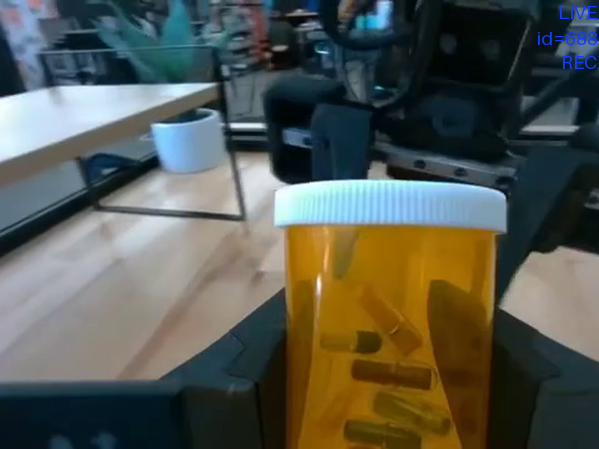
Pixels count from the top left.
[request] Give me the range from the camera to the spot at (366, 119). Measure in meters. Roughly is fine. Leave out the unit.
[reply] 0.18
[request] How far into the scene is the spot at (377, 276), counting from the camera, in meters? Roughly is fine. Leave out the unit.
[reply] 0.07
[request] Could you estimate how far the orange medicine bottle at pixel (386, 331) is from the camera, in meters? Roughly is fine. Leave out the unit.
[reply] 0.07
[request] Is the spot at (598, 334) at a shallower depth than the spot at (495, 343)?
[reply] nope
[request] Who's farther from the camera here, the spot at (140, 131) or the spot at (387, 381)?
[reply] spot at (140, 131)
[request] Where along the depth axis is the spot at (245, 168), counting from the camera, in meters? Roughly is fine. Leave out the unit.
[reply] 0.61
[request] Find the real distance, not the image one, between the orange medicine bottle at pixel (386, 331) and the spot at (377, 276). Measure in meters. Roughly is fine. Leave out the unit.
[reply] 0.01
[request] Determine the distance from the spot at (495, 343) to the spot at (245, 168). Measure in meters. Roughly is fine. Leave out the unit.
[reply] 0.56
